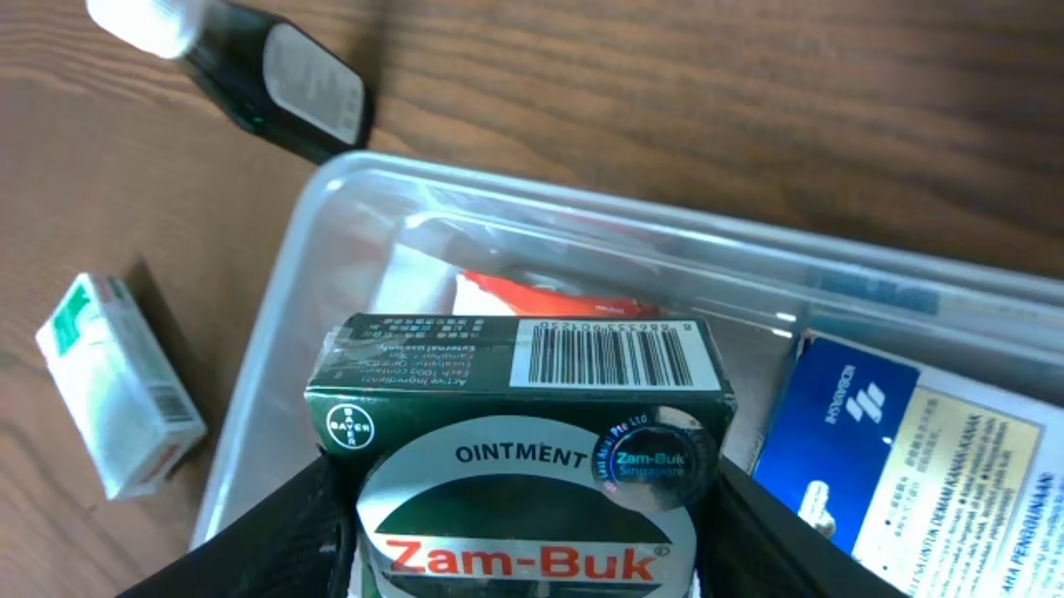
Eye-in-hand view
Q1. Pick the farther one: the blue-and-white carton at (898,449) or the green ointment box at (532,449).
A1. The blue-and-white carton, it's more distant.

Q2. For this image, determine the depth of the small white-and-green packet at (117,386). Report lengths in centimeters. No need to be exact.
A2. Approximately 27 cm.

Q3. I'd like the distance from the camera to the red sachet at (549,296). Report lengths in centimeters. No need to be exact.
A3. Close to 19 cm.

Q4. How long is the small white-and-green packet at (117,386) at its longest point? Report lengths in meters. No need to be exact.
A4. close to 0.13 m

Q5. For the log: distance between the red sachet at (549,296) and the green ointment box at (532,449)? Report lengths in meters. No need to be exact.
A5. 0.11 m or so.

